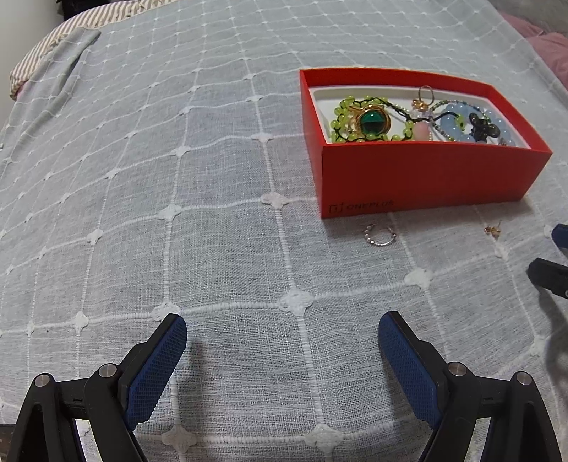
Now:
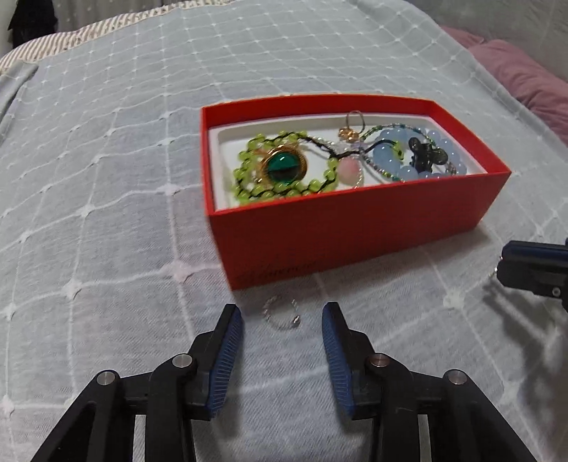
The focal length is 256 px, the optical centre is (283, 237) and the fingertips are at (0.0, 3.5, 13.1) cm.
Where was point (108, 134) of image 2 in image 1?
[192, 90]
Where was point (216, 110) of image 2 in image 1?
[312, 73]
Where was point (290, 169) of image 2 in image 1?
[378, 124]
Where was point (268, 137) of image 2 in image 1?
[357, 99]
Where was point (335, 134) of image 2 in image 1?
[409, 103]
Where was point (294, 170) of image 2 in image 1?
[381, 125]
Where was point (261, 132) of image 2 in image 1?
[351, 95]
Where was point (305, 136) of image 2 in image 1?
[386, 102]
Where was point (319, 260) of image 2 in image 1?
[395, 201]
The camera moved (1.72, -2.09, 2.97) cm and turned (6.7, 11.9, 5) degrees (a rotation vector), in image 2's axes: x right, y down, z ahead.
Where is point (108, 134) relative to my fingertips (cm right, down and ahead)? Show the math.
Match in image 1: (192, 90)
Lens distortion: too large to triangulate
Estimated depth: about 21.0 cm
Right of the camera: about -18.7 cm
Down from the camera: about -11.0 cm
Offset = (right, down, depth) - fingertips = (-18.7, -11.0, 21.0) - (0.0, 3.5, 13.1) = (-18.7, -14.5, 7.9) cm
Between the fingers? no
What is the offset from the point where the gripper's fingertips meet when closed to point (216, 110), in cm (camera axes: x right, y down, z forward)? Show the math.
Match in image 1: (312, 73)
Lens distortion: too large to triangulate
Estimated depth: about 13.3 cm
Right of the camera: about -3.9 cm
Down from the camera: about -7.4 cm
Offset = (right, down, depth) - fingertips = (-3.9, -7.4, 13.3) - (0.0, 3.5, 13.1) = (-3.9, -10.9, 0.2) cm
Between the fingers? no
